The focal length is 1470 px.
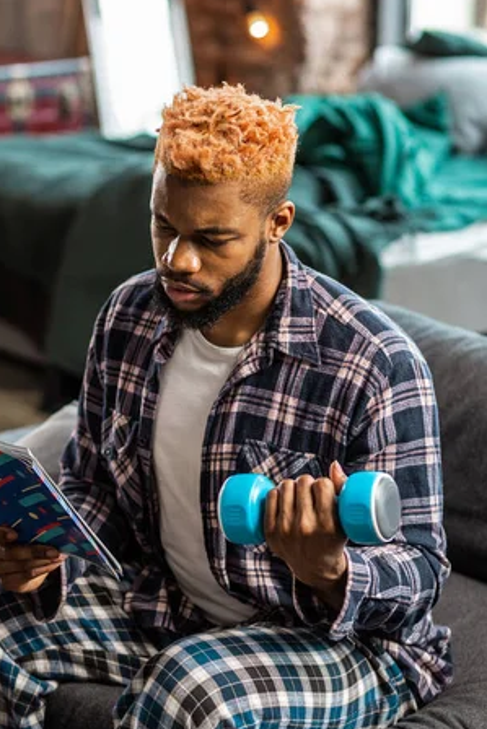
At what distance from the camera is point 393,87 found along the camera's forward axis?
588 cm

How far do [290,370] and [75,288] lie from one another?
2.49 m

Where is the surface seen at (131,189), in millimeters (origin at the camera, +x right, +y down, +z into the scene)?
(-325, -507, 4247)

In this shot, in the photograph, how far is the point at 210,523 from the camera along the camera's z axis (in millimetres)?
1839

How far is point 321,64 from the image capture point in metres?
7.11

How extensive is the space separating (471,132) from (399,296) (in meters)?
1.73

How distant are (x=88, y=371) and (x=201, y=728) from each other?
1.95 ft

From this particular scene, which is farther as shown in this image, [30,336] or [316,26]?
[316,26]

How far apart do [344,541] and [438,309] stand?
8.99 feet

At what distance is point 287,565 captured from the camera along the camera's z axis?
1775mm

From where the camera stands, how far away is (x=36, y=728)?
6.20 feet

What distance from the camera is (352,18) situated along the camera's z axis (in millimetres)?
7156

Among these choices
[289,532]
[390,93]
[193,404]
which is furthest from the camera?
[390,93]

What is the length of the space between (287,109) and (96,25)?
561 cm

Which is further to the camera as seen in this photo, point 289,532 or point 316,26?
point 316,26

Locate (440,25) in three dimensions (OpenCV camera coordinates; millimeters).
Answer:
(960, -1654, 7154)

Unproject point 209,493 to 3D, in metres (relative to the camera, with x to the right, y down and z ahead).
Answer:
(-0.04, 0.16, 1.84)

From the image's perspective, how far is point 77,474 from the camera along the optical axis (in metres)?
2.04

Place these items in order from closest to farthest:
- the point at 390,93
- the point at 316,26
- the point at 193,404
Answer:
1. the point at 193,404
2. the point at 390,93
3. the point at 316,26

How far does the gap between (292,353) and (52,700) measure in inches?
22.1

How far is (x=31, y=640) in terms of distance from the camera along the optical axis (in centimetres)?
190

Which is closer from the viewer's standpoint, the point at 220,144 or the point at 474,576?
the point at 220,144

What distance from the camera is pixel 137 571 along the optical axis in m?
2.00
